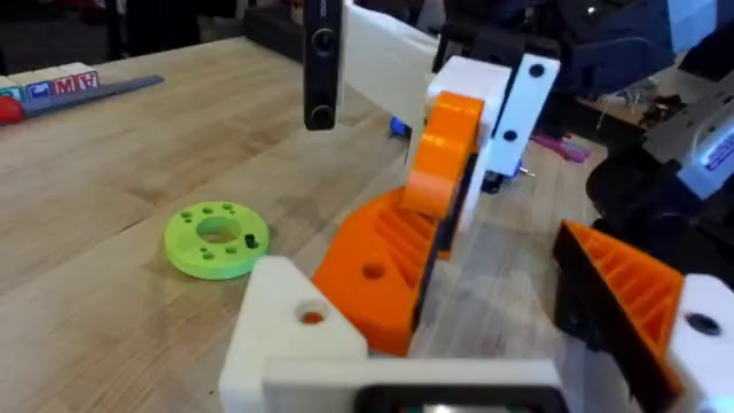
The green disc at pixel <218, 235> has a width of 3.4 in.
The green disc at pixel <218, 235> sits 15.2 in from the camera.
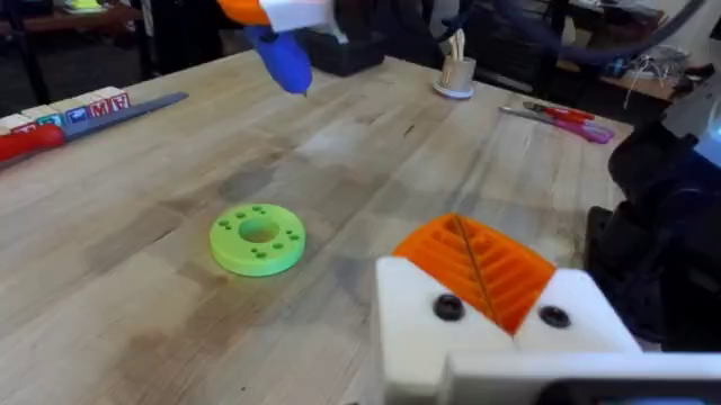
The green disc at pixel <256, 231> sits 16.1 in from the camera.
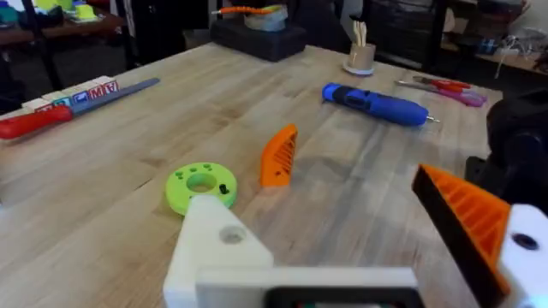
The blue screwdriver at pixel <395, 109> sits 22.8 in from the camera.
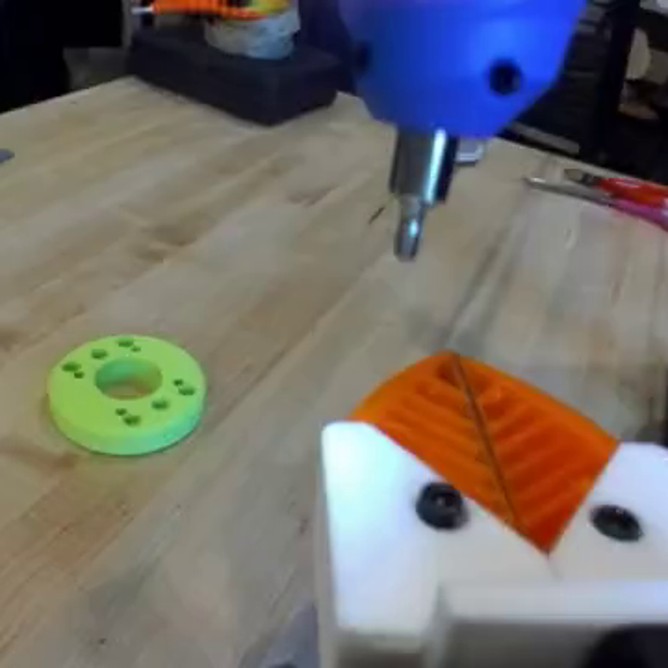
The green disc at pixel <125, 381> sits 16.1 in from the camera.
